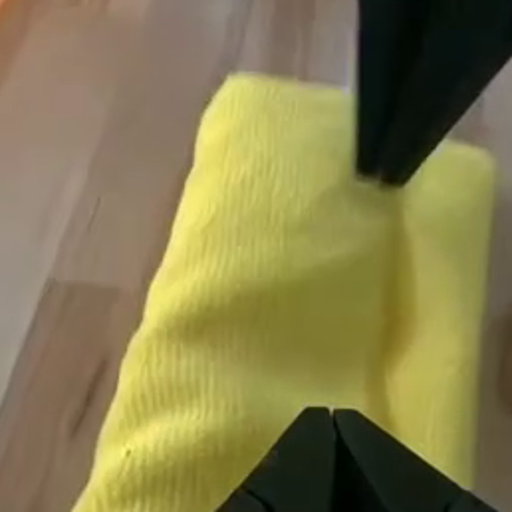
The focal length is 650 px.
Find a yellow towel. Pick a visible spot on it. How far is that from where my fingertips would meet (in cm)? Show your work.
Where the fingertips would meet: pixel (342, 442), depth ≈ 11.0 cm
Yellow towel: pixel (314, 304), depth ≈ 16.9 cm
Forward = object depth − fingertip depth = 16.9 − 11.0 = 5.9 cm
Right of the fingertips ≈ -0.2 cm
Down from the fingertips ≈ -2.6 cm
Straight-line distance = √(forward² + right² + down²) = √(5.9² + (-0.2)² + (-2.6)²) = 6.5 cm
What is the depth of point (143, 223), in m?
0.220
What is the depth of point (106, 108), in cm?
24.6
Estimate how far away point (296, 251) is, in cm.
17.2
